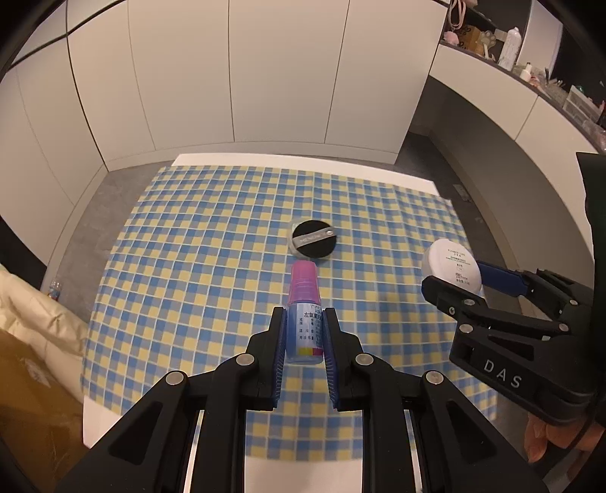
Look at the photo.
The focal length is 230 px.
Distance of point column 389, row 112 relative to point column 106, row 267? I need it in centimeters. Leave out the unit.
124
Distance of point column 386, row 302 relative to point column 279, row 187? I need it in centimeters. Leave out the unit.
24
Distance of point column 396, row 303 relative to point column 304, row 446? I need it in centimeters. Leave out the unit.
20
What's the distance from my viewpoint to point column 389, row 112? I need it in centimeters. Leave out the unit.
93
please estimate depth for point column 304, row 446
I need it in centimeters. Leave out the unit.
18
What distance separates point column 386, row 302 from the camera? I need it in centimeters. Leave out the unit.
27
